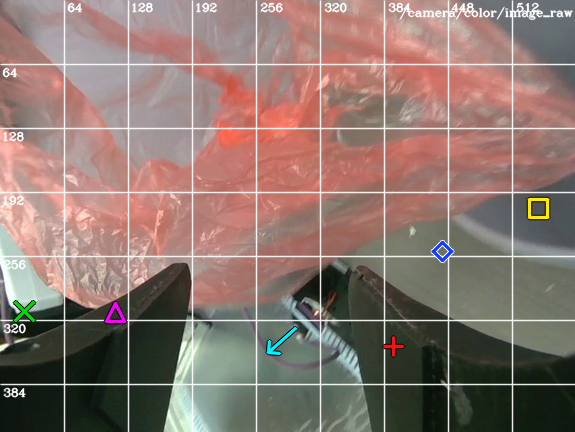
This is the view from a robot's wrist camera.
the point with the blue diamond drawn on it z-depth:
56.5 cm
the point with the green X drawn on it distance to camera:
42.0 cm
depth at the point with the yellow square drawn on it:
45.7 cm
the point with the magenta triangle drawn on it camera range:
9.6 cm
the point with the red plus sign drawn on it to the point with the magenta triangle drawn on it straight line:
6.6 cm
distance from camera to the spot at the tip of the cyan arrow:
77.0 cm
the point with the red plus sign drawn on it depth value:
9.5 cm
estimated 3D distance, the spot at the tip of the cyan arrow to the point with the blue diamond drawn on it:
38.6 cm
